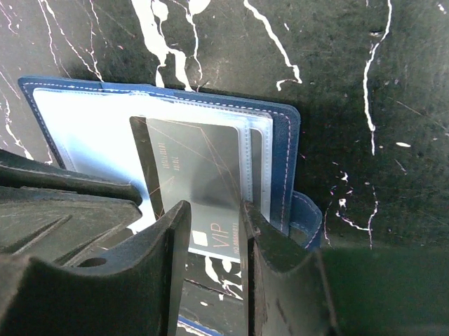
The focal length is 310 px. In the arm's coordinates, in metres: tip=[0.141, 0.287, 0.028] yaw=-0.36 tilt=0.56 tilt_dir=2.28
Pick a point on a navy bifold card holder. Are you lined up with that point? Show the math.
Navy bifold card holder: at (202, 147)
Spot straight below the gripper: (218, 199)
Gap right in the image ≈ -0.008 m
Gap up in the image ≈ 0.029 m
Image right, in the arm's axes = (cos(yaw), sin(yaw)) = (cos(-0.36), sin(-0.36)) = (0.936, -0.352)
Image up, in the arm's axes = (-sin(yaw), cos(yaw)) = (0.352, 0.936)
Move = gap right × image right + gap up × image up = -0.008 × (0.936, -0.352) + 0.029 × (0.352, 0.936) = (0.003, 0.030) m
Goal = tip + move = (0.141, 0.287) + (0.003, 0.030) = (0.144, 0.317) m
Distance to move = √(0.003² + 0.030²) = 0.030 m
Lined up (within 0.02 m)? 0.030 ≥ 0.02, so no
